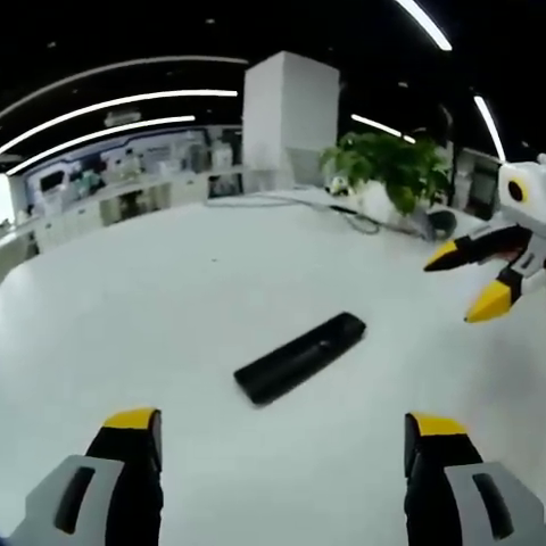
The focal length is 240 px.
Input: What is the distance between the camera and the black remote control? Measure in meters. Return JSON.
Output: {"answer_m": 0.223}
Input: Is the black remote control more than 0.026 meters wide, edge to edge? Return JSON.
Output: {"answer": true}
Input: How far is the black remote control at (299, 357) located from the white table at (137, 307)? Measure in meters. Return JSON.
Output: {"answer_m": 0.239}
